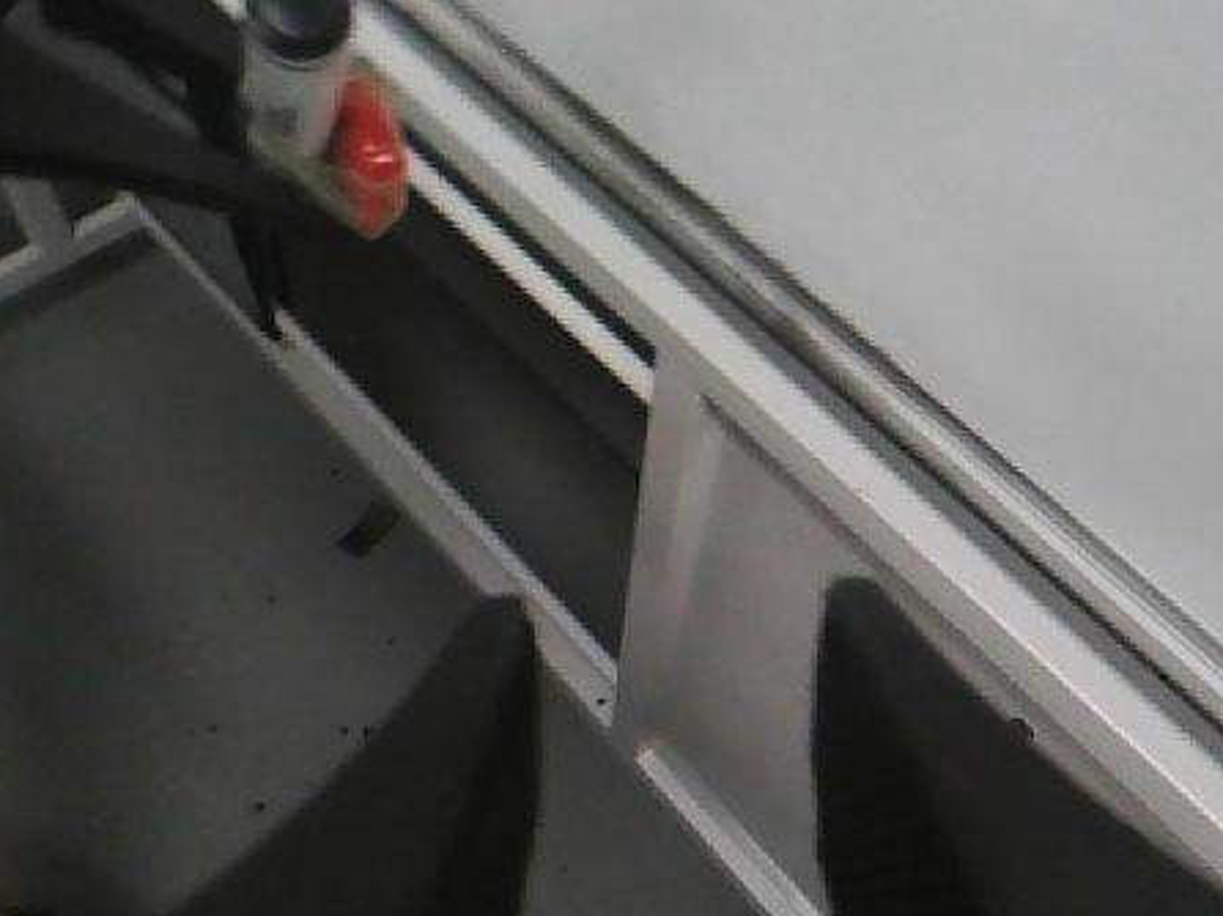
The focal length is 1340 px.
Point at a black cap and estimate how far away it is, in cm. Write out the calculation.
Pixel: (297, 1)
Endpoints: (248, 9), (349, 9)
Size in the image = 349 − 248 = 101 px
Real size ≈ 1.5 cm
Depth = focal length × real size / size in the image = 1340 × 1.5 / 101 = 19.9 cm
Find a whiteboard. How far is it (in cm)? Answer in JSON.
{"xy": [1106, 34], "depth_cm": 22.6}
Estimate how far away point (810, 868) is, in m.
0.597
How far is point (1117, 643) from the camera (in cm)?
32.4
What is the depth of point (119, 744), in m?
1.100
